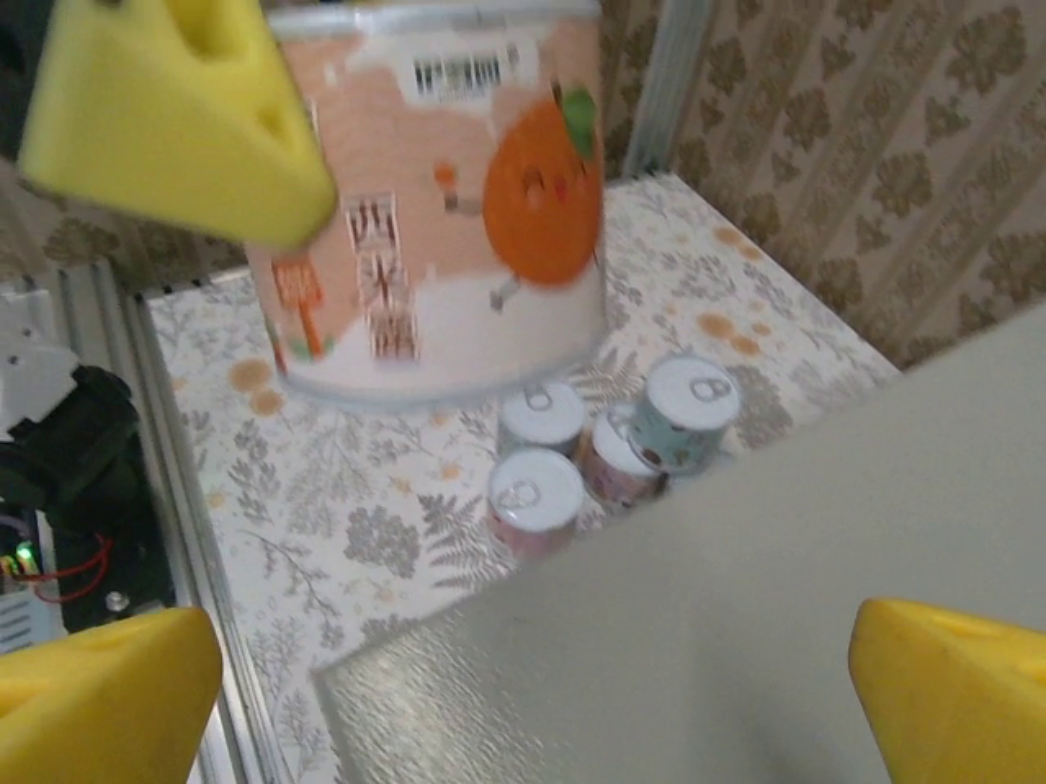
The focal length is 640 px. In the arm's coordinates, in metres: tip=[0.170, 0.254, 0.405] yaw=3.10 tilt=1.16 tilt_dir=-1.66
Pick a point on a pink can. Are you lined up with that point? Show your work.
Pink can: at (535, 497)
Going straight down, the gripper lands at: (510, 713)
Error right in the image ~ 0.042 m
Error up in the image ~ 0.229 m
Image right, in the arm's axes = (cos(yaw), sin(yaw)) = (cos(3.10), sin(3.10)) = (-0.999, 0.042)
Image up, in the arm's axes = (-sin(yaw), cos(yaw)) = (-0.042, -0.999)
Move = error right * image right + error up * image up = 0.042 * (-0.999, 0.042) + 0.229 * (-0.042, -0.999) = (-0.052, -0.227) m
New position = tip + move = (0.170, 0.254) + (-0.052, -0.227) = (0.118, 0.027) m
Distance to move = sqrt((-0.052)**2 + (-0.227)**2) = 0.233 m
Lined up (within 0.02 m)? 0.233 >= 0.02, so no
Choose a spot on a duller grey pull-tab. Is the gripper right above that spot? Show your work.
Duller grey pull-tab: at (710, 391)
Going straight down, the gripper lands at: (510, 713)
Error right in the image ~ 0.171 m
Error up in the image ~ 0.290 m
Image right, in the arm's axes = (cos(yaw), sin(yaw)) = (cos(3.10), sin(3.10)) = (-0.999, 0.042)
Image up, in the arm's axes = (-sin(yaw), cos(yaw)) = (-0.042, -0.999)
Move = error right * image right + error up * image up = 0.171 * (-0.999, 0.042) + 0.290 * (-0.042, -0.999) = (-0.183, -0.283) m
New position = tip + move = (0.170, 0.254) + (-0.183, -0.283) = (-0.013, -0.029) m
Distance to move = sqrt((-0.183)**2 + (-0.283)**2) = 0.337 m
Lined up (within 0.02 m)? 0.337 >= 0.02, so no
